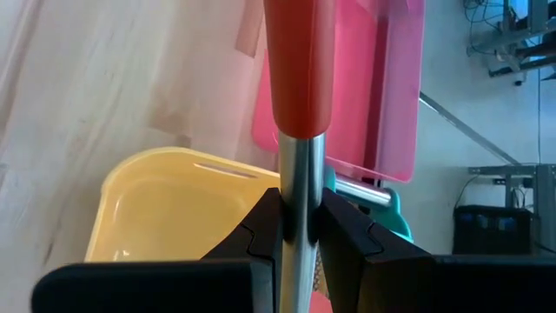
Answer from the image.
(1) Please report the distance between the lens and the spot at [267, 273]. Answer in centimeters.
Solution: 4.8 cm
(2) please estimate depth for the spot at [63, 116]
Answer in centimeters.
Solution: 19.3 cm
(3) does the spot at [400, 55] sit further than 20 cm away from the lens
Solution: yep
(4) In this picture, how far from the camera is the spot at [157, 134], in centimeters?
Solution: 22.8 cm
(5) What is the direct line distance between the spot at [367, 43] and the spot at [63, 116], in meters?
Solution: 0.358 m
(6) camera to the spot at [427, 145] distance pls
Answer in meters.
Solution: 2.170 m
